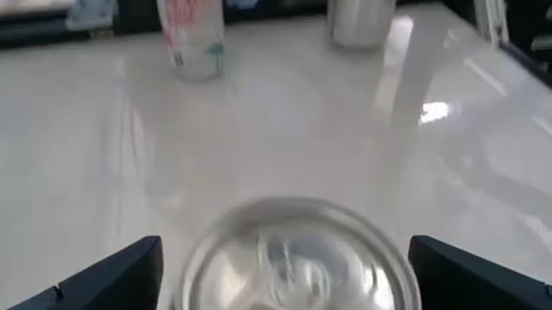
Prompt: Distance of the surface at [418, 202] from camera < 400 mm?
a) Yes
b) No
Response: a) Yes

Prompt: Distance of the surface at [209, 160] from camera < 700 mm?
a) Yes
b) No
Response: a) Yes

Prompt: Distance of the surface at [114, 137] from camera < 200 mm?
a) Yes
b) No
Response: b) No

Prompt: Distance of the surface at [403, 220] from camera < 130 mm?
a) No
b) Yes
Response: a) No

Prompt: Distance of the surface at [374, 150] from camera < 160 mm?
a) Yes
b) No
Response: b) No

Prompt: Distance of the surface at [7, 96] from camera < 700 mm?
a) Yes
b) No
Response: a) Yes

